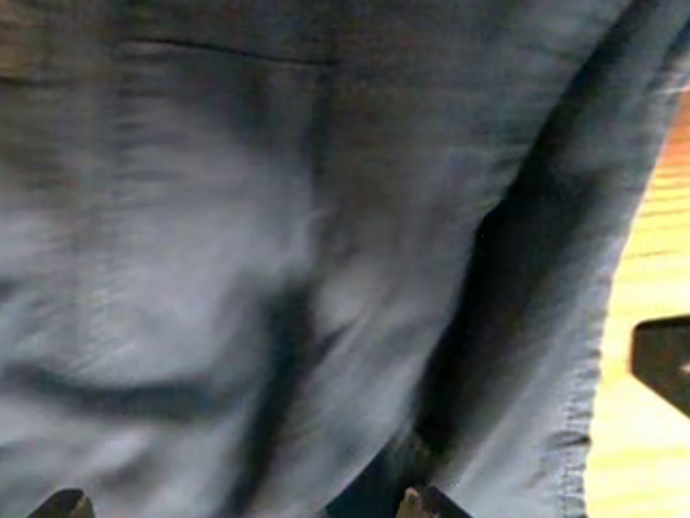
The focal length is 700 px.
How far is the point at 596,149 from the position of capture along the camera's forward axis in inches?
9.70

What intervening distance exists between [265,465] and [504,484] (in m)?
0.095

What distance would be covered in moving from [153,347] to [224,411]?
0.036 metres

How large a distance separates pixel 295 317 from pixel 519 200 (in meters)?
0.087

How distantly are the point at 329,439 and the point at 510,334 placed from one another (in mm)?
74

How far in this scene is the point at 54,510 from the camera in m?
0.078

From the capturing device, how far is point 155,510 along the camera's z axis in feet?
0.792

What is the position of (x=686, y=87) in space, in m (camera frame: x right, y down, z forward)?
(0.113, -0.057, 0.252)

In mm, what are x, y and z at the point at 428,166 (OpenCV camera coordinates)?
(26, -30, 234)

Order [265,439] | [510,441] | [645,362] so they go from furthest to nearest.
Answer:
[510,441] → [265,439] → [645,362]

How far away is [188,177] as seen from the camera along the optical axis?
0.211 m

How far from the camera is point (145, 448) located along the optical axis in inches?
9.18

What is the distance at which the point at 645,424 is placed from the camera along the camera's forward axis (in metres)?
0.300

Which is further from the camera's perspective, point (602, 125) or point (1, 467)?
point (602, 125)

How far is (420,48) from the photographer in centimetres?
22.1

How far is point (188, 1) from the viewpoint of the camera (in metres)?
0.197

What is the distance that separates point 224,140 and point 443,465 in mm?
146

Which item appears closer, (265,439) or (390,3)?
(390,3)

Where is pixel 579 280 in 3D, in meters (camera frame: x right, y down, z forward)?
(0.080, 0.008, 0.257)

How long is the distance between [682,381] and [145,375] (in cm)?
15.3

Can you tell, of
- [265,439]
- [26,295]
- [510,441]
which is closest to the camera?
[26,295]

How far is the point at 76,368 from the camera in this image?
21.7 cm
